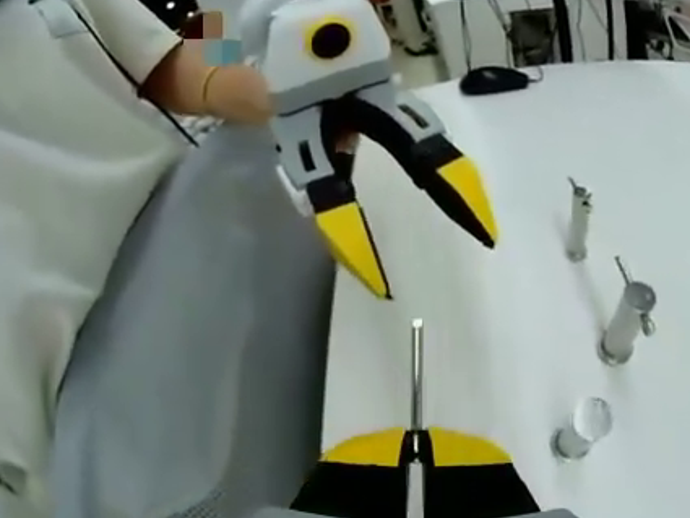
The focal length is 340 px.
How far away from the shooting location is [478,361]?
0.676 ft

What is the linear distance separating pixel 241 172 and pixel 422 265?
0.203m

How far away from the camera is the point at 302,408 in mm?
272

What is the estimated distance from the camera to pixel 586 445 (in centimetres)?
12.7

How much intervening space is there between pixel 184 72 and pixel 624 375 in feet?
1.633

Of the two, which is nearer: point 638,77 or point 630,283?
point 630,283

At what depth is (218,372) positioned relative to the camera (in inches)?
9.82

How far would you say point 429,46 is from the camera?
124.34 inches

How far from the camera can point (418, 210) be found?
32.8 centimetres

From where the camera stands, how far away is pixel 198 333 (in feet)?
0.821

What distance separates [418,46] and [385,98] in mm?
3801

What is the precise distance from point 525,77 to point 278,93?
433 millimetres

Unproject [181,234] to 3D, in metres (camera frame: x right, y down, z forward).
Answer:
(-0.140, -0.022, 0.269)

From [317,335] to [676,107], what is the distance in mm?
562

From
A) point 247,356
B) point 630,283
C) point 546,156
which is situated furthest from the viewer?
point 546,156

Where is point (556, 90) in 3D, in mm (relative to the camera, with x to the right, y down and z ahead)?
(300, -262, 398)

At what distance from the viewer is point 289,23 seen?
15.0 cm

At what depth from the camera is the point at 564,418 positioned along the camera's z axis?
15.6cm

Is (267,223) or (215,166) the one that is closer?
(215,166)

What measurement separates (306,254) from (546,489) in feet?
0.963

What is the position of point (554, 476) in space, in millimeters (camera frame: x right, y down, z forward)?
(112, 123, 137)

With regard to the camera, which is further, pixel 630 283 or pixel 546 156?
pixel 546 156

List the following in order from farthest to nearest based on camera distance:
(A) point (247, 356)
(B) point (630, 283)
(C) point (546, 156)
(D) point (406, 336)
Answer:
(C) point (546, 156)
(A) point (247, 356)
(D) point (406, 336)
(B) point (630, 283)
